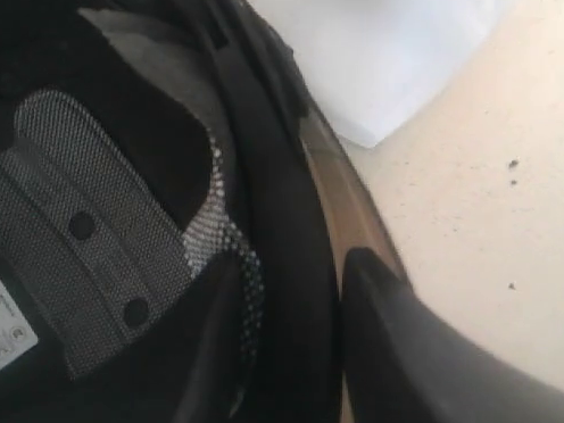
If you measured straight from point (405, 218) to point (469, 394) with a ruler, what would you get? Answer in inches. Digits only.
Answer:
9.4
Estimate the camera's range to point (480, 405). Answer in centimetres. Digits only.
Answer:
6.3
